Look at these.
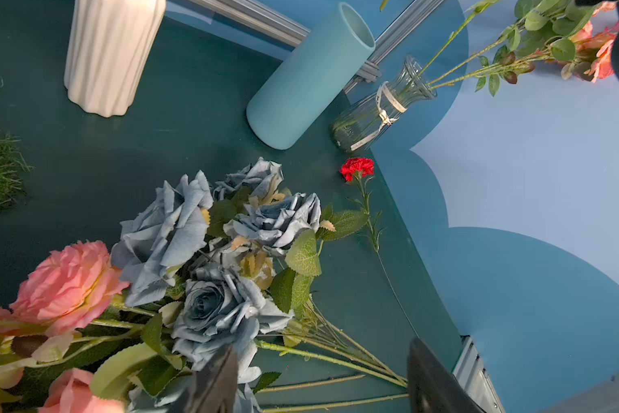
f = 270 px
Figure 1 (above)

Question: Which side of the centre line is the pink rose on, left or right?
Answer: left

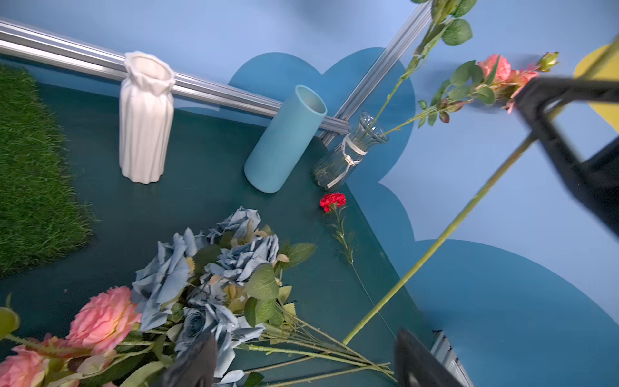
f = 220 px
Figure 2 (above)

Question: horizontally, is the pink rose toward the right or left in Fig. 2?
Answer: left

